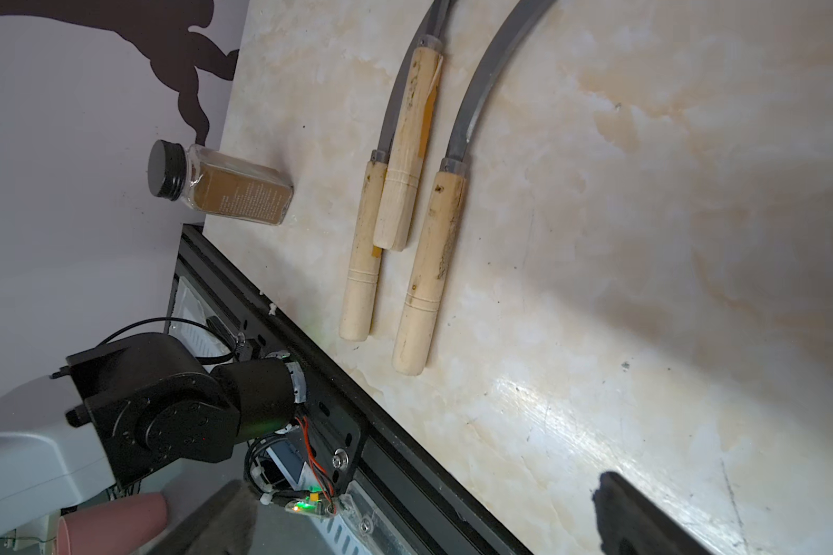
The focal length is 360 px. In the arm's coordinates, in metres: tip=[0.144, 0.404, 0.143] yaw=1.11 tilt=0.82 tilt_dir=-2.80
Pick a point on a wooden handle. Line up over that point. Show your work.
Wooden handle: pixel (435, 249)
Going straight down, the gripper lands at: (570, 411)
Error right in the picture ~ -0.076 m
Error up in the picture ~ 0.091 m
Picture right, in the arm's axes = (cos(yaw), sin(yaw)) = (cos(1.11), sin(1.11)) = (0.445, 0.896)
Picture up, in the arm's axes = (-sin(yaw), cos(yaw)) = (-0.896, 0.445)
Move = error right * picture right + error up * picture up = -0.076 * (0.445, 0.896) + 0.091 * (-0.896, 0.445) = (-0.115, -0.028) m
Goal = tip + move = (0.144, 0.404) + (-0.115, -0.028) = (0.029, 0.376) m
Length of the move = sqrt((-0.115)**2 + (-0.028)**2) = 0.118 m
Lined up already (within 0.02 m)? 0.118 >= 0.02, so no
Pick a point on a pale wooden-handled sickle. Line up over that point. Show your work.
Pale wooden-handled sickle: pixel (365, 258)
Going straight down, the gripper lands at: (570, 411)
Error right in the picture ~ -0.141 m
Error up in the picture ~ 0.092 m
Picture right, in the arm's axes = (cos(yaw), sin(yaw)) = (cos(1.11), sin(1.11)) = (0.445, 0.896)
Picture up, in the arm's axes = (-sin(yaw), cos(yaw)) = (-0.896, 0.445)
Move = error right * picture right + error up * picture up = -0.141 * (0.445, 0.896) + 0.092 * (-0.896, 0.445) = (-0.145, -0.085) m
Goal = tip + move = (0.144, 0.404) + (-0.145, -0.085) = (-0.001, 0.319) m
Length of the move = sqrt((-0.145)**2 + (-0.085)**2) = 0.168 m
Lined up already (within 0.02 m)? 0.168 >= 0.02, so no
